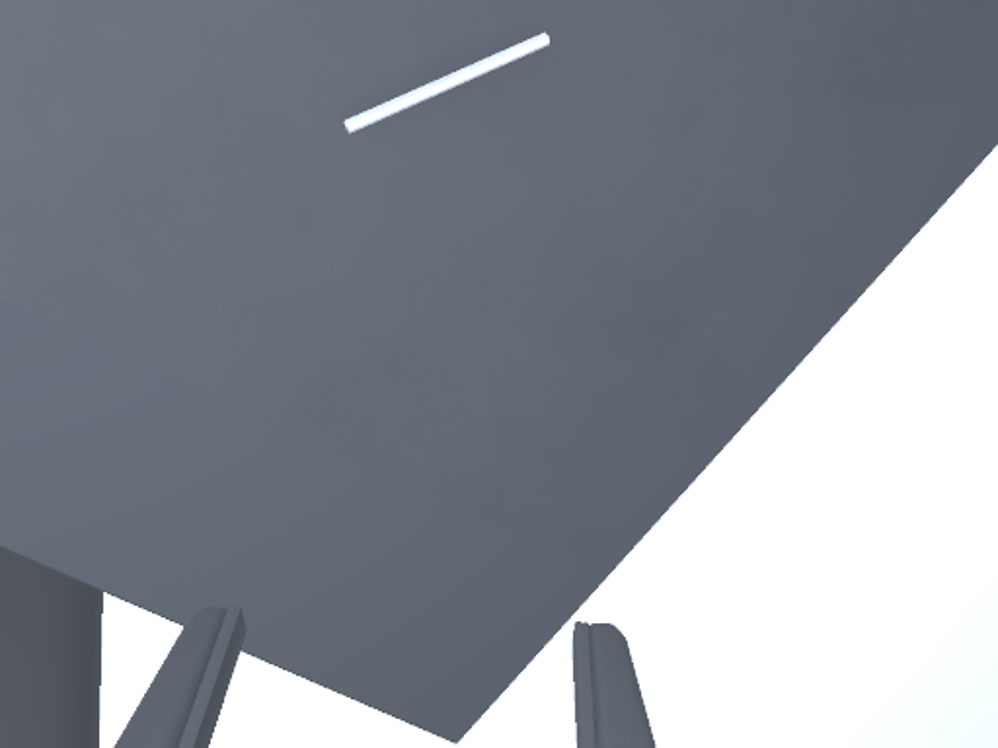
Operator: Looking at the gripper, is the spot at pixel 28,519 off to its left or its right?
Robot: left
Operator: Determine how far the end effector tips are from the driver bit. In meters, please. Digits only.
Robot: 0.227
Operator: How far are the tips of the gripper jaws from the spot at pixel 519,359? In meters, please. Digits only.
Robot: 0.251
Operator: How far are the fingers' ends from the spot at pixel 301,330? In meters, please. Digits only.
Robot: 0.220
Operator: Report the depth value at the spot at pixel 28,519. In meters, please. Digits only.
Robot: 0.289
